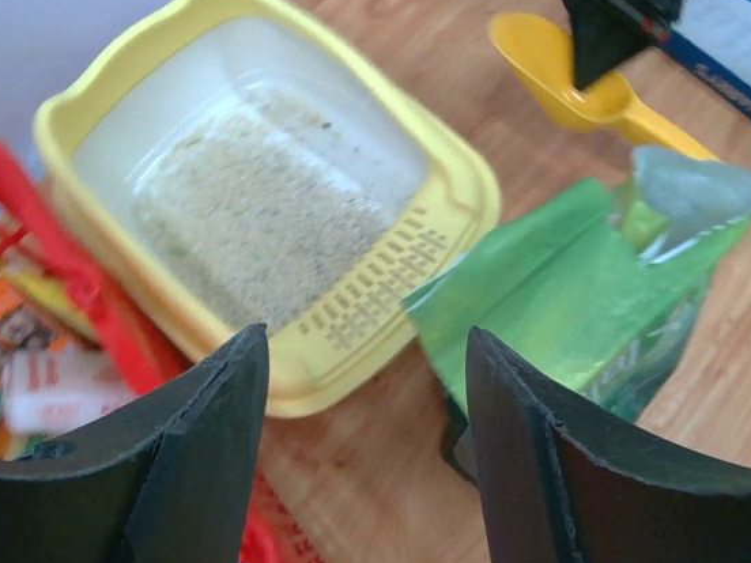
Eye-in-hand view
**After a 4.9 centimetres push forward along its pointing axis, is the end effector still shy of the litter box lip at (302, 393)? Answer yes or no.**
Yes.

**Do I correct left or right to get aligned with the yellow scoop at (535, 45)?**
right

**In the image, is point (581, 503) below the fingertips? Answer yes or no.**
Yes.

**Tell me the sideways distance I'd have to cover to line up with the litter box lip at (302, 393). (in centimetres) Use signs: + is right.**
-4.9

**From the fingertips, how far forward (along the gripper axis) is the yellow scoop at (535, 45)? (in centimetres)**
33.6

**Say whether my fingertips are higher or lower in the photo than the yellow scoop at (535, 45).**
Lower.

